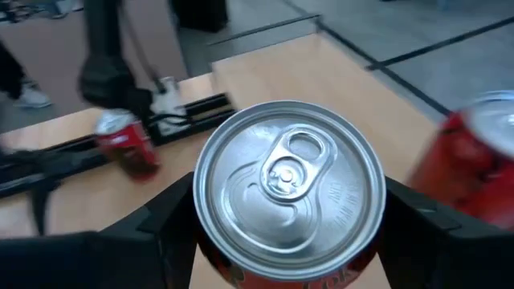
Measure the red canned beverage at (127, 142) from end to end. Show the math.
Actual size ≈ 12.4 cm
Opposite edges: (101, 116), (156, 171)
Size in the image = √((156 − 101)² + (171 − 116)²) = 78 px
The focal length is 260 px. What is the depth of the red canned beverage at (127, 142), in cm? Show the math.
Distance from the camera = focal length × actual size / size in the image = 260 × 12.4 / 78 = 41.3 cm
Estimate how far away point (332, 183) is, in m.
0.082
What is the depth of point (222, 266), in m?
0.080
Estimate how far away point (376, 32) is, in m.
2.682
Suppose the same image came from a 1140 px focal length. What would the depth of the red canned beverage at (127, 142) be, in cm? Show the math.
Distance from the camera = focal length × actual size / size in the image = 1140 × 12.4 / 78 = 181.2 cm
